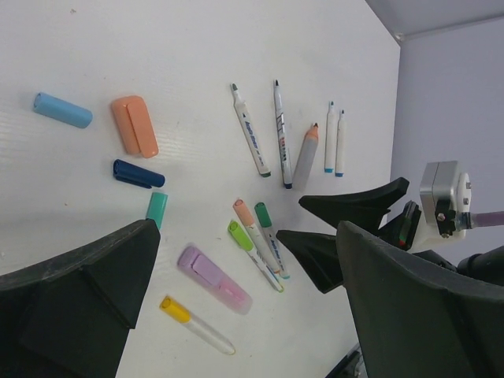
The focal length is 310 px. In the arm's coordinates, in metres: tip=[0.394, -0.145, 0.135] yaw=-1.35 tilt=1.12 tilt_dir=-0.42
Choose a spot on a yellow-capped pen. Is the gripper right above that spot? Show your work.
Yellow-capped pen: at (170, 306)
Spot straight below the gripper: (117, 203)
Offset right in the image ~ 0.041 m
Offset up in the image ~ -0.094 m
Image right, in the arm's axes = (cos(yaw), sin(yaw)) = (cos(-1.35), sin(-1.35)) = (0.219, -0.976)
Image up, in the arm's axes = (-sin(yaw), cos(yaw)) = (0.976, 0.219)
Move = offset right * image right + offset up * image up = 0.041 * (0.219, -0.976) + (-0.094) * (0.976, 0.219) = (-0.083, -0.061) m
New position = tip + move = (0.394, -0.145) + (-0.083, -0.061) = (0.311, -0.206) m
Distance to move = sqrt((-0.083)**2 + (-0.061)**2) = 0.103 m
Lined up (within 0.02 m)? 0.103 >= 0.02, so no
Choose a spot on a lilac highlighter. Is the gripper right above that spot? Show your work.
Lilac highlighter: at (194, 264)
Spot straight below the gripper: (117, 203)
Offset right in the image ~ 0.063 m
Offset up in the image ~ -0.059 m
Image right, in the arm's axes = (cos(yaw), sin(yaw)) = (cos(-1.35), sin(-1.35)) = (0.219, -0.976)
Image up, in the arm's axes = (-sin(yaw), cos(yaw)) = (0.976, 0.219)
Move = offset right * image right + offset up * image up = 0.063 * (0.219, -0.976) + (-0.059) * (0.976, 0.219) = (-0.044, -0.074) m
New position = tip + move = (0.394, -0.145) + (-0.044, -0.074) = (0.350, -0.219) m
Distance to move = sqrt((-0.044)**2 + (-0.074)**2) = 0.086 m
Lined up (within 0.02 m)? 0.086 >= 0.02, so no
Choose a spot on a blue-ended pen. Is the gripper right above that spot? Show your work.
Blue-ended pen: at (279, 110)
Spot straight below the gripper: (117, 203)
Offset right in the image ~ 0.200 m
Offset up in the image ~ 0.095 m
Image right, in the arm's axes = (cos(yaw), sin(yaw)) = (cos(-1.35), sin(-1.35)) = (0.219, -0.976)
Image up, in the arm's axes = (-sin(yaw), cos(yaw)) = (0.976, 0.219)
Move = offset right * image right + offset up * image up = 0.200 * (0.219, -0.976) + 0.095 * (0.976, 0.219) = (0.137, -0.174) m
New position = tip + move = (0.394, -0.145) + (0.137, -0.174) = (0.531, -0.319) m
Distance to move = sqrt(0.137**2 + (-0.174)**2) = 0.221 m
Lined up (within 0.02 m)? 0.221 >= 0.02, so no
